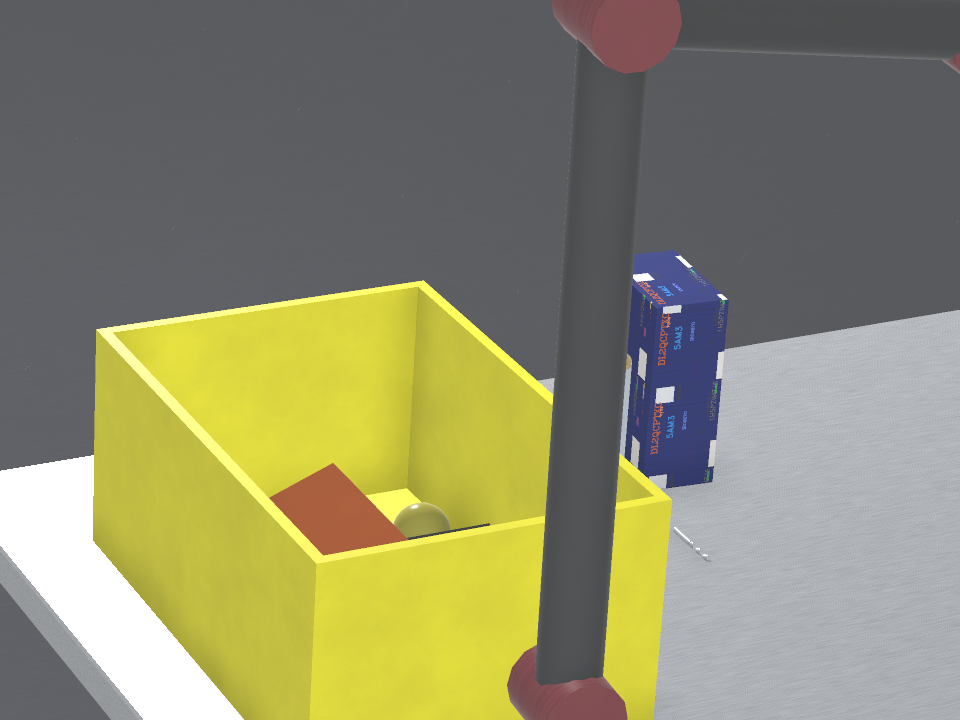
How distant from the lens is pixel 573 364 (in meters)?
2.342

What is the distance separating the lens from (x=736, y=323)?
17.205ft

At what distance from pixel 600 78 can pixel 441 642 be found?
504 mm

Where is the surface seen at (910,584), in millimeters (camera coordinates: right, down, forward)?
(316, 165, 2934)

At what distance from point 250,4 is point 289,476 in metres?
3.343

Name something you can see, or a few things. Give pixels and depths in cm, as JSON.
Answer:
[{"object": "box", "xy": [674, 370], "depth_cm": 301.1}]

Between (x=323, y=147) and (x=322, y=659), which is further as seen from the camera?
(x=323, y=147)

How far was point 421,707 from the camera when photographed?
2635mm

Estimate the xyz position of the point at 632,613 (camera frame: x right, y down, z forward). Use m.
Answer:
(0.102, 0.170, 2.684)

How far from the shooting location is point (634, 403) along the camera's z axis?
3.040 m

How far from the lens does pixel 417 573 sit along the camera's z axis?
2.588 meters

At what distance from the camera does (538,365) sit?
16.701 ft

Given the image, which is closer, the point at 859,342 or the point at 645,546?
the point at 645,546

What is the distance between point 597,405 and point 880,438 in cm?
84.3

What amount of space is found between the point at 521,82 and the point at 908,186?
64.4cm

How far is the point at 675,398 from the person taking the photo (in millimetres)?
3022

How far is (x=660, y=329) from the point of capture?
9.810 feet

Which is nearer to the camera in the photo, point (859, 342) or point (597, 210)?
point (597, 210)
